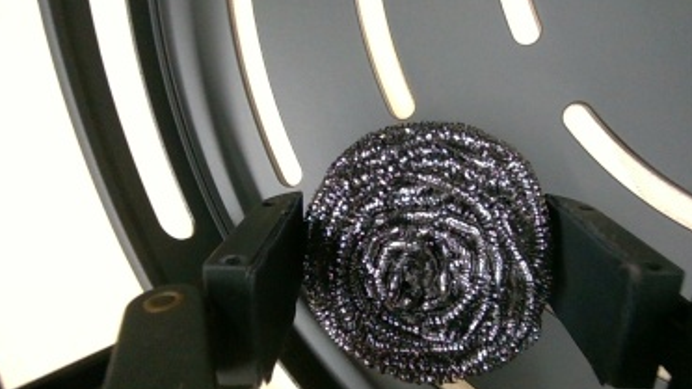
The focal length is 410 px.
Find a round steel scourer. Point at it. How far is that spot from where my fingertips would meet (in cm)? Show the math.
Where the fingertips would meet: at (412, 213), depth: about 11.2 cm
Round steel scourer: at (428, 276), depth: about 7.1 cm
Forward = object depth - fingertip depth = 7.1 - 11.2 = -4.1 cm
Right of the fingertips: about 0.0 cm
Down from the fingertips: about 0.9 cm
Straight-line distance = sqrt(forward^2 + right^2 + down^2) = sqrt((-4.1)^2 + 0.0^2 + 0.9^2) = 4.2 cm
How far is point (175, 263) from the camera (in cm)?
9.9
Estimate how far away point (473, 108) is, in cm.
11.7
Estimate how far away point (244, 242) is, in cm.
7.0
